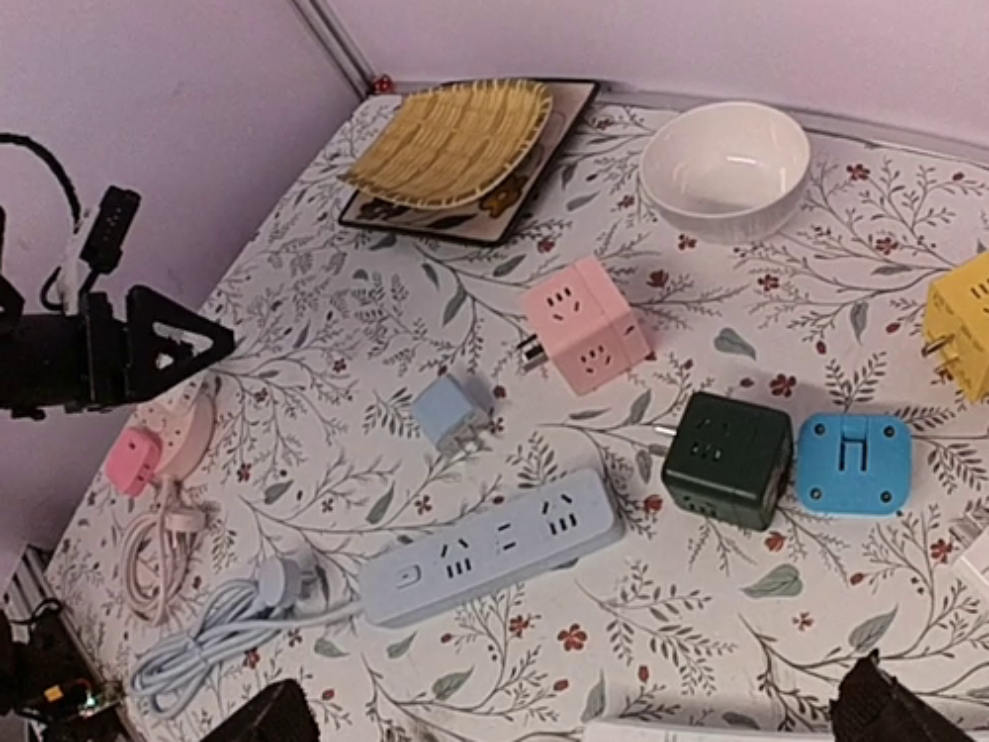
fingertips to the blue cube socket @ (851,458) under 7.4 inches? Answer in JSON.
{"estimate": false}

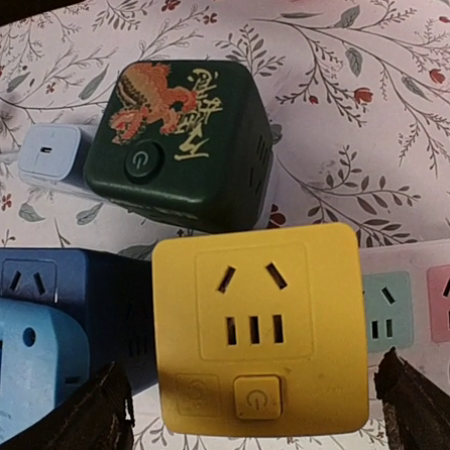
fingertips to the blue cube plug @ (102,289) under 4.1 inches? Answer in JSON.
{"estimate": true}

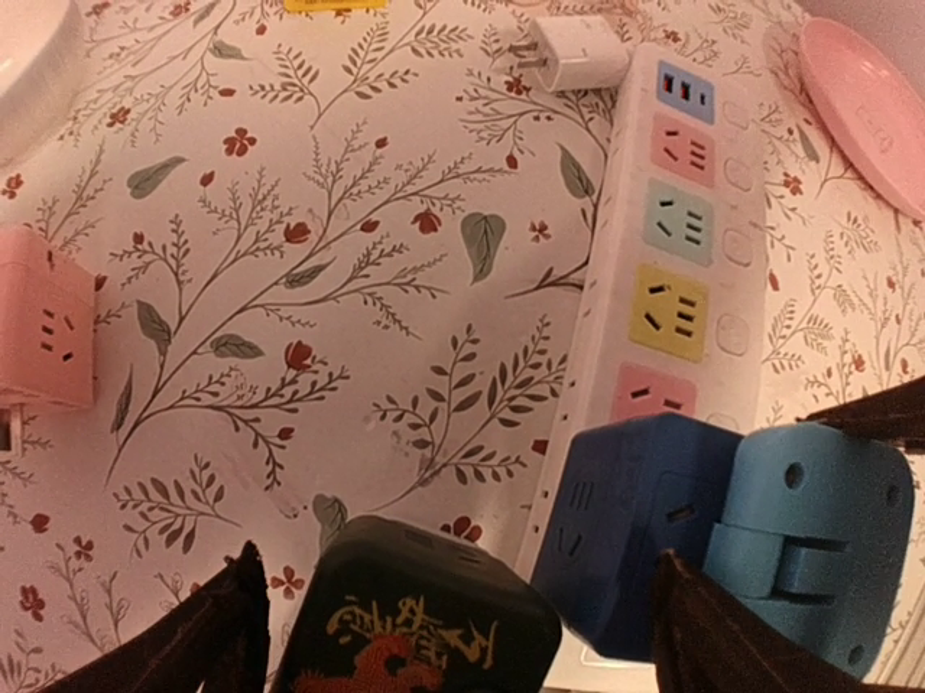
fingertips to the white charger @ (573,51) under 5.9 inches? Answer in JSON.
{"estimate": false}

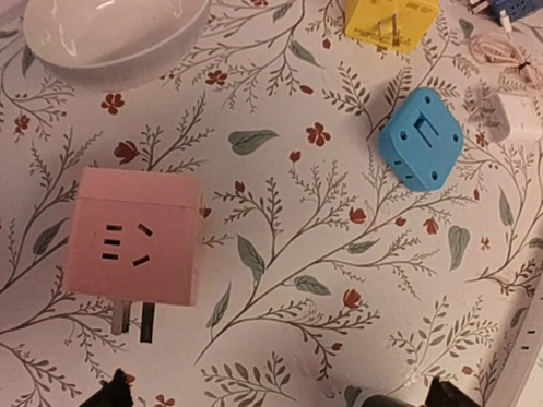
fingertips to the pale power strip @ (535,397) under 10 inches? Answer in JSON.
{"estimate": true}

